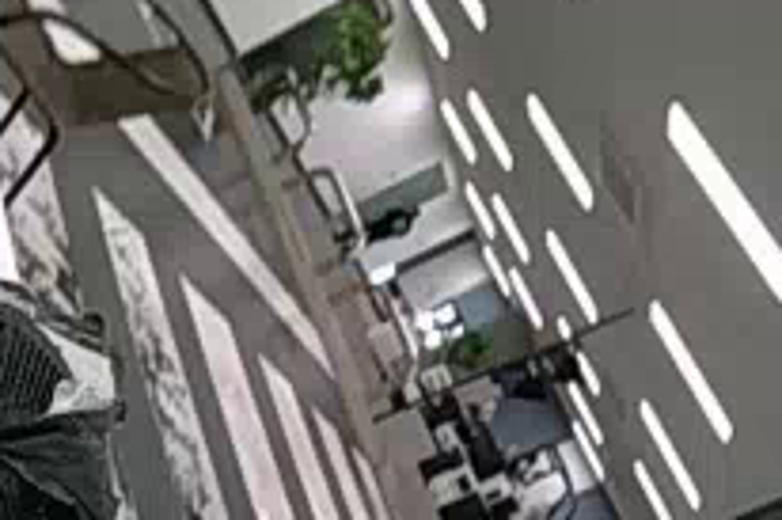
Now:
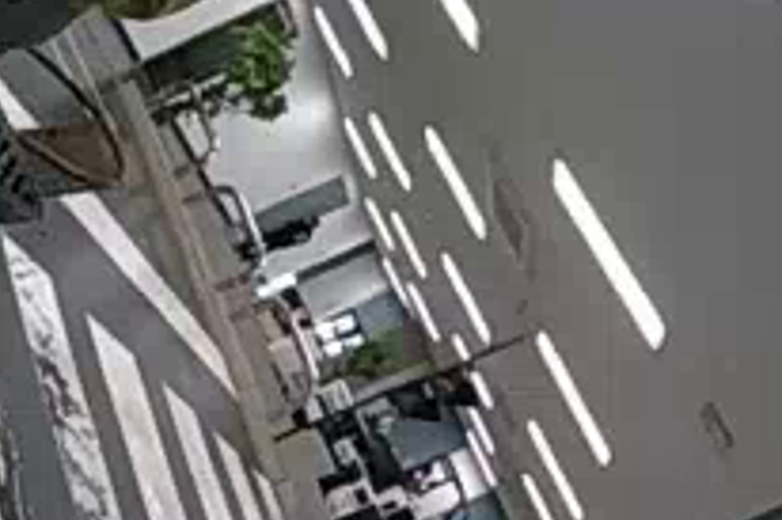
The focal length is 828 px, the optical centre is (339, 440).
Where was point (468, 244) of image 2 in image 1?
[574, 219]
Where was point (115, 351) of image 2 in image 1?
[209, 314]
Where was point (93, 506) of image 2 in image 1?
[186, 462]
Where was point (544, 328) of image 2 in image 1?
[658, 297]
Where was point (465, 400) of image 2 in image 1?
[570, 376]
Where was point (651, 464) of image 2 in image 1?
[780, 436]
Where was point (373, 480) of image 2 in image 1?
[476, 468]
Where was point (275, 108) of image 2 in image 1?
[371, 89]
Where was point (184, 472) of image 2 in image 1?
[279, 438]
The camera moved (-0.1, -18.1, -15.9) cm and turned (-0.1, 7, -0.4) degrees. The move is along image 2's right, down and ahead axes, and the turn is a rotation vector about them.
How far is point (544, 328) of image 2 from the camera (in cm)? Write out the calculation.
Match in image 1: (658, 297)
Lens distortion: small
With the camera's turn undone = (658, 297) rotated by (0.1, -7, 0.4) degrees = (548, 303)
Disparity in y = 303 - 328 = -25 px
Pixels from centre = 303 - 440 = -137 px
Depth = (focal length * move down - pixels from centre * move ahead) / disparity = (828 * (-18.1) - (-137) * (-15.9)) / (-25) = (-14986.8 - 2178.3) / (-25) = -17165.1 / (-25) = 686.6 cm
